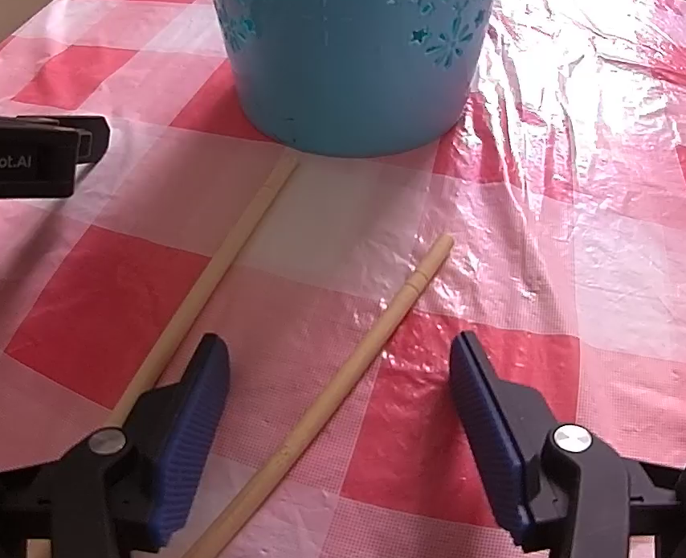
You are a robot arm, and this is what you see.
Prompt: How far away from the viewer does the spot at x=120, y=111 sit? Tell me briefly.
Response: Around 19.6 centimetres.

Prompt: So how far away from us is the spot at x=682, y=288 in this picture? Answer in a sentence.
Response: The spot at x=682, y=288 sits about 13.9 centimetres away.

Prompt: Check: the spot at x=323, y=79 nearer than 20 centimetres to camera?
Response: Yes.

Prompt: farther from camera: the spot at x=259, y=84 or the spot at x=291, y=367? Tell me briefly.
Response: The spot at x=259, y=84.

